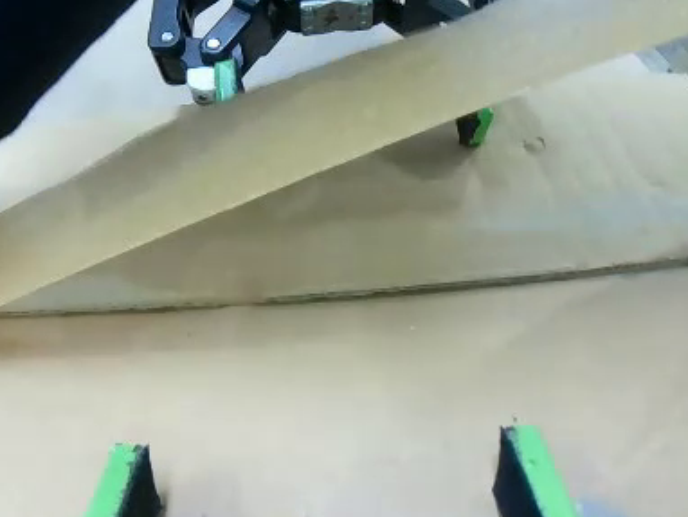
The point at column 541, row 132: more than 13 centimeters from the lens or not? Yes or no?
Yes.

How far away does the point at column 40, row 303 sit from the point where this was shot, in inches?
8.1 inches.

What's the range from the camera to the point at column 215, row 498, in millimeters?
141 millimeters.

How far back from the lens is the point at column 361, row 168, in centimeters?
24.6 centimeters.

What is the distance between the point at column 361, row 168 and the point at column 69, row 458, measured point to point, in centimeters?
14.7 centimeters.

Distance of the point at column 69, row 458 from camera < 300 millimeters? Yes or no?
Yes.

